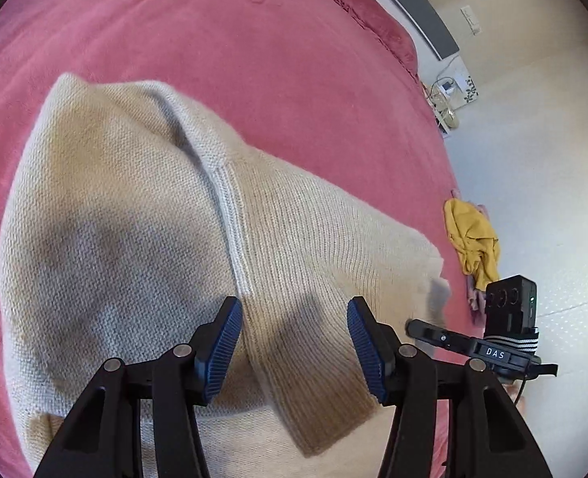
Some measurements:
Where along the depth axis is point <185, 188>, counting from the camera, in cm?
Answer: roughly 11.9 centimetres
camera to point <457, 158> distance pls
[cm]
Answer: roughly 149.5 centimetres
Is point <299, 92> nearer to the camera than point <254, 76>, or the other way round?
Answer: point <254, 76>
Let me know the depth of point <416, 325>. [cm]
Answer: roughly 22.4 centimetres
